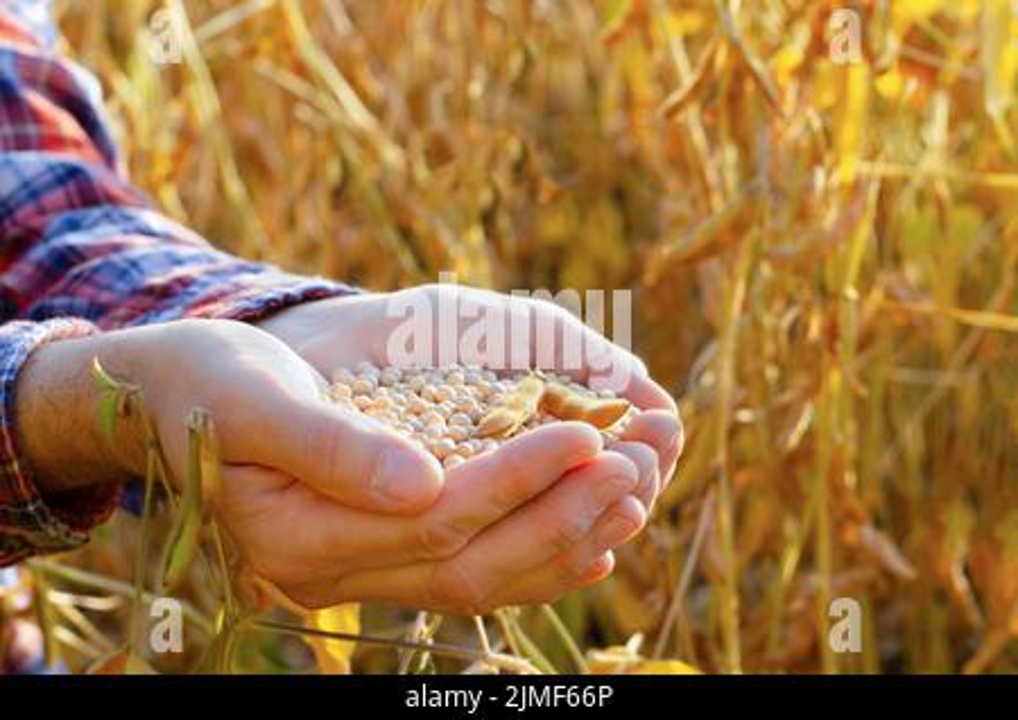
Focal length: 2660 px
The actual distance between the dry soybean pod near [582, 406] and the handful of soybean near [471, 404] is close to 42 mm.
